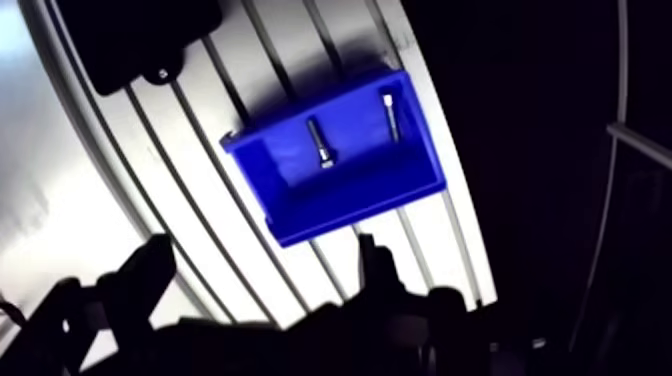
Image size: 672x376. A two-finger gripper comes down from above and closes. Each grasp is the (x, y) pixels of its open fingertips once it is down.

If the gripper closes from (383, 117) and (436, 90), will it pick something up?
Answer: Yes

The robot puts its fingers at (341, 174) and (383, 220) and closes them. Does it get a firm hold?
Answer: Yes

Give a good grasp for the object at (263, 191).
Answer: [[339, 68], [350, 107]]

